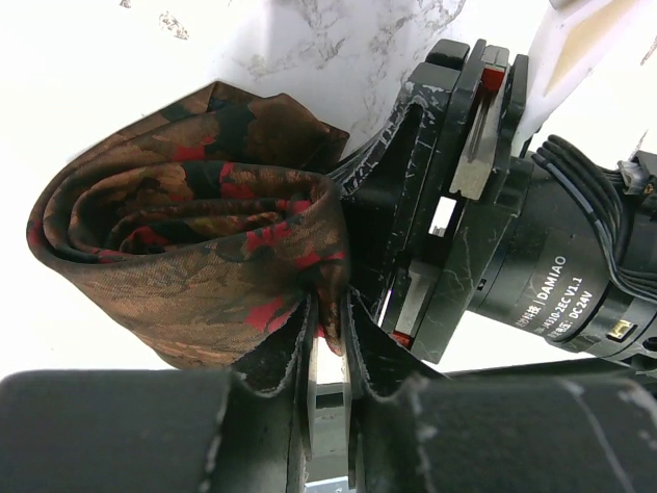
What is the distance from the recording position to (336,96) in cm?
16.8

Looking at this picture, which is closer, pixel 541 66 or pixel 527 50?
pixel 541 66

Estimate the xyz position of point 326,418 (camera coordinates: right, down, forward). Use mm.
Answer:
(-1, 135, 319)

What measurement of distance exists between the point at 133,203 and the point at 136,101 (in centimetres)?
3.9

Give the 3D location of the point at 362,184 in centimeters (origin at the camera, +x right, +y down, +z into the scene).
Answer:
(1.0, -1.8, 11.9)

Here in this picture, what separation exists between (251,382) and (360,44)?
0.448 feet

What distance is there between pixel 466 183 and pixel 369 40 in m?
0.093

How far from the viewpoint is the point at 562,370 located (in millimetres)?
360

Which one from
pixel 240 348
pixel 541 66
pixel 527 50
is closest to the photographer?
pixel 541 66

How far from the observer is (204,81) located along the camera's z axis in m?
0.153

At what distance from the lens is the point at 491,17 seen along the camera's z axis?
0.162 m

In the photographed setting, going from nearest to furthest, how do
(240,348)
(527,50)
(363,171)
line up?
(363,171), (240,348), (527,50)

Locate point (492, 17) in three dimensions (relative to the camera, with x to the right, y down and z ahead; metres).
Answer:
(0.066, -0.093, 0.162)

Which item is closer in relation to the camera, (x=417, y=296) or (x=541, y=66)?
(x=541, y=66)

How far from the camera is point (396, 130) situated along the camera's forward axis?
102 mm

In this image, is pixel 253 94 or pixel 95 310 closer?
pixel 253 94

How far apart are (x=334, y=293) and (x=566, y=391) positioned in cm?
10.2

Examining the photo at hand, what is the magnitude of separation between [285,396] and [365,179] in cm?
7.0

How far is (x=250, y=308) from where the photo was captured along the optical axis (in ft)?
0.434

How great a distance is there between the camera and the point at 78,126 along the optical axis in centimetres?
15.3

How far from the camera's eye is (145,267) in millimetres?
120

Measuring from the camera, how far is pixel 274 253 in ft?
0.404

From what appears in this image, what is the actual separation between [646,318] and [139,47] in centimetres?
18.1
